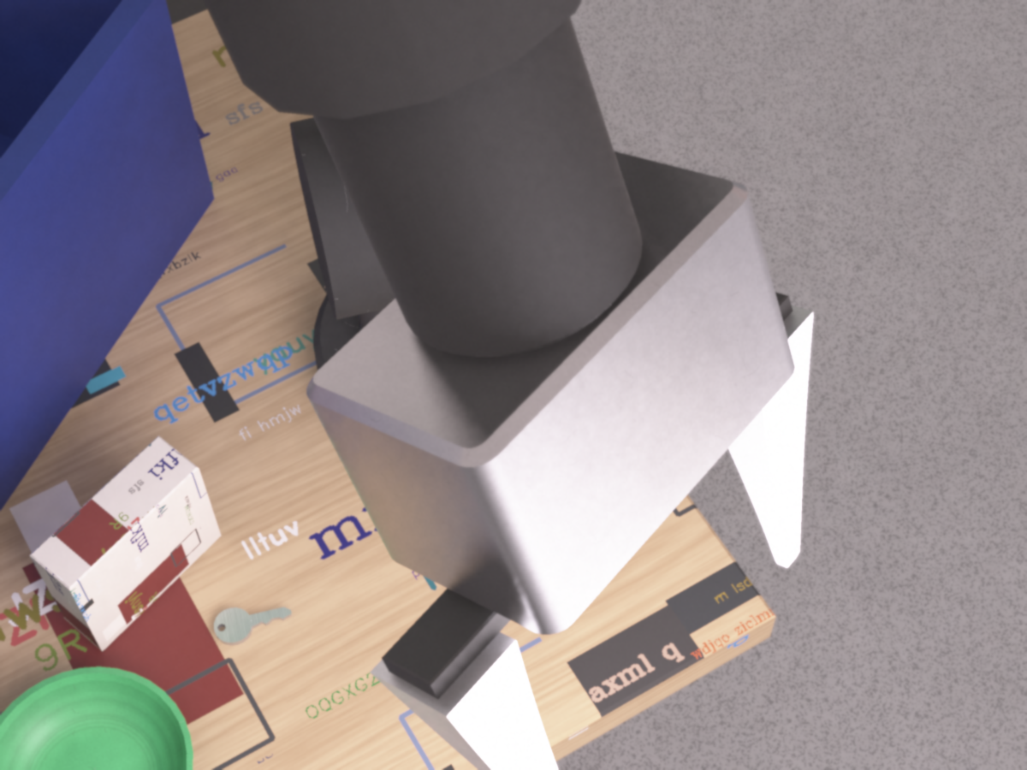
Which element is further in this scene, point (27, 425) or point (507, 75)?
point (27, 425)

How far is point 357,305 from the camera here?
80.6cm

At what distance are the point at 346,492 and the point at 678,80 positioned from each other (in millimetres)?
1060

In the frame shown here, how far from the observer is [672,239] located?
375 millimetres

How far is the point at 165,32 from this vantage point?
884 millimetres

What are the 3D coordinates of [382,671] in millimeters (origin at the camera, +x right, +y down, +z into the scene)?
(-29, 64, 397)

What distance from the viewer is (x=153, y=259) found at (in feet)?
3.172

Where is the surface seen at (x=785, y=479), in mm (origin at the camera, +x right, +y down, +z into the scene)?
(71, 25, 468)

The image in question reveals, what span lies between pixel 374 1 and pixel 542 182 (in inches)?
2.19

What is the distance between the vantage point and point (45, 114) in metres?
0.825

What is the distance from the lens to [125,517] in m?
0.826

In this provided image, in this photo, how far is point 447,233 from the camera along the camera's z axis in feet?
1.113

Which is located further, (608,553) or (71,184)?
(71,184)

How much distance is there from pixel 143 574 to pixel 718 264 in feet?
1.767

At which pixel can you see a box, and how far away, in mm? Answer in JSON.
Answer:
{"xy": [128, 543], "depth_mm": 827}

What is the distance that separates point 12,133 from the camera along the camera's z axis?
40.34 inches

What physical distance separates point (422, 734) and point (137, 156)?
1.061ft

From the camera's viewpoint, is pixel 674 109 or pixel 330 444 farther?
pixel 674 109
